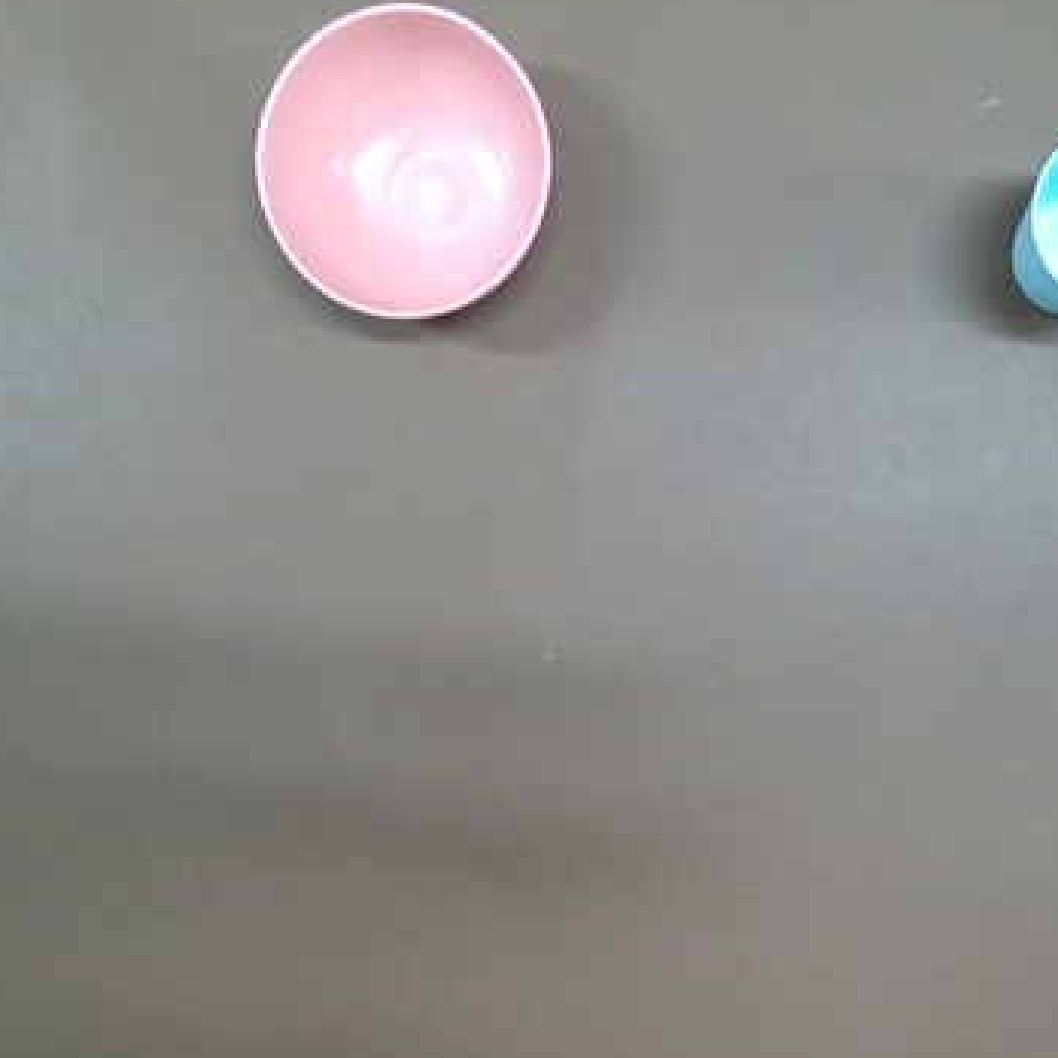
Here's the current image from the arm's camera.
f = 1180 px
(1) For a 200 mm opening, is the pink bowl at (402, 132) narrow enough? Answer yes or no.
Solution: Yes.
